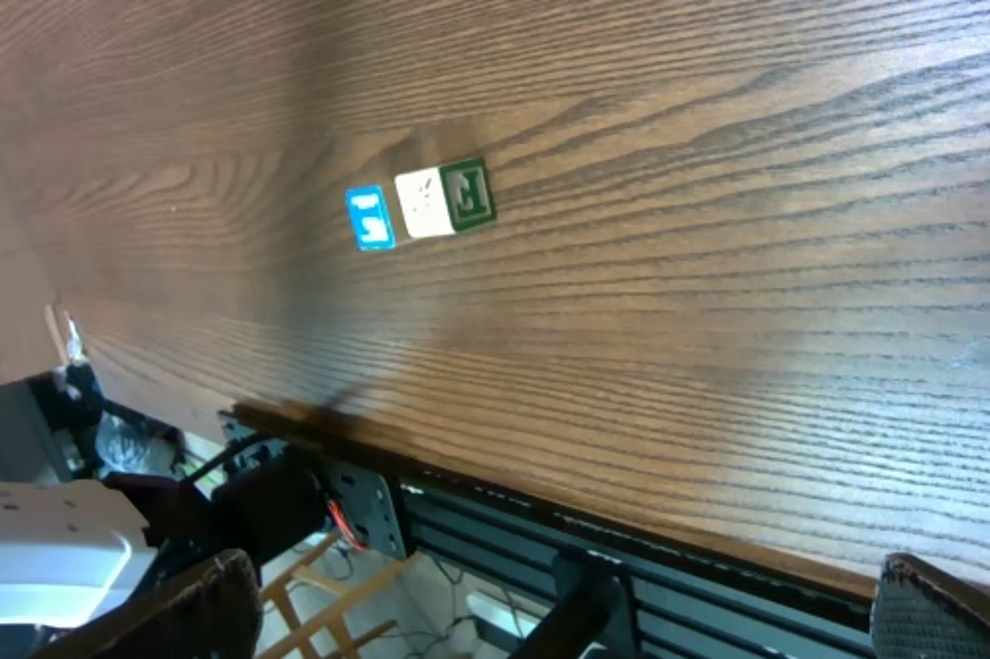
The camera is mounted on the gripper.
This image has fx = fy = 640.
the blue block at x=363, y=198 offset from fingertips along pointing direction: 24.4 cm
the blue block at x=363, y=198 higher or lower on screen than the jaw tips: higher
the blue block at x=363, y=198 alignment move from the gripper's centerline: left by 9.9 cm, then up by 1.0 cm
